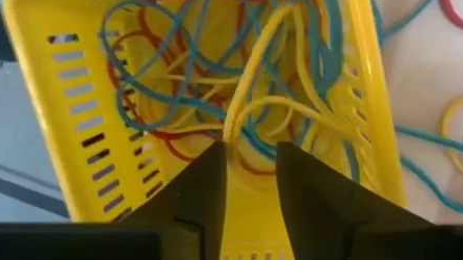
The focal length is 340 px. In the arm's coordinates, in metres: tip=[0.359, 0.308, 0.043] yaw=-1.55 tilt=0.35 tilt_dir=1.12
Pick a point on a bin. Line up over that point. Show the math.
Bin: pixel (74, 95)
Spot straight below the gripper: (274, 121)
Offset right in the image: about -0.072 m
Offset up in the image: about 0.014 m
Image right, in the arm's axes = (cos(yaw), sin(yaw)) = (cos(-1.55), sin(-1.55)) = (0.021, -1.000)
Image up, in the arm's axes = (-sin(yaw), cos(yaw)) = (1.000, 0.021)
Move = offset right * image right + offset up * image up = -0.072 * (0.021, -1.000) + 0.014 * (1.000, 0.021) = (0.012, 0.072) m
New position = tip + move = (0.359, 0.308) + (0.012, 0.072) = (0.371, 0.380) m
Length of the move = sqrt(0.012^2 + 0.072^2) = 0.073 m
Lined up before moving (within 0.02 m)? 0.073 >= 0.02, so no
